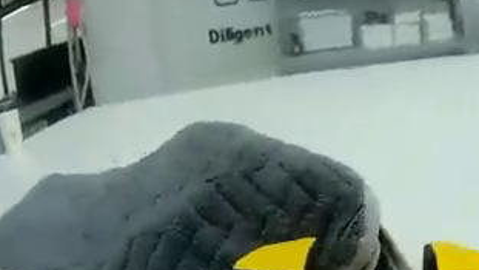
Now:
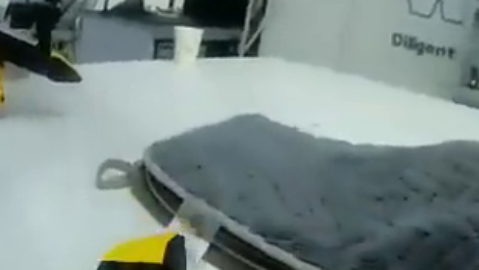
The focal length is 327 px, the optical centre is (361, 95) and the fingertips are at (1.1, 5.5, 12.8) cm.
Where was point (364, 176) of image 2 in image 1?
[118, 198]
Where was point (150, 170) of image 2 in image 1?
out of view
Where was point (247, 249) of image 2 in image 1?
out of view
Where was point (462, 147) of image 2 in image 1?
[183, 136]
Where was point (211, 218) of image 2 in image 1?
out of view
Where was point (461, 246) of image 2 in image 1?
[162, 241]
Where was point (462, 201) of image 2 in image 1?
[172, 194]
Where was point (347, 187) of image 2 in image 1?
[107, 213]
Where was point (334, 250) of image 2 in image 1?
out of view
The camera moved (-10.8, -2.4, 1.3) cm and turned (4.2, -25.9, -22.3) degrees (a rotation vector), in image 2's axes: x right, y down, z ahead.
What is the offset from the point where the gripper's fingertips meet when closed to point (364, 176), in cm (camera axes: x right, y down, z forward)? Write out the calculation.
In image 1: (118, 198)
Lens distortion: too large to triangulate
Depth by eye ≈ 23.9 cm
Right of the camera ≈ 0.2 cm
Down from the camera ≈ 6.1 cm
Offset = (right, down, depth) - fingertips = (0.2, 6.1, 23.9) - (1.1, 5.5, 12.8) = (-0.9, 0.6, 11.1) cm
Between the fingers? no
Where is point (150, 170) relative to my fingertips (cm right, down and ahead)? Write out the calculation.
In image 1: out of view, so can't triangulate
Depth by eye ≈ 18.5 cm
Right of the camera ≈ -14.4 cm
Down from the camera ≈ 5.1 cm
Offset = (right, down, depth) - fingertips = (-14.4, 5.1, 18.5) - (1.1, 5.5, 12.8) = (-15.5, -0.4, 5.7) cm
Between the fingers? no
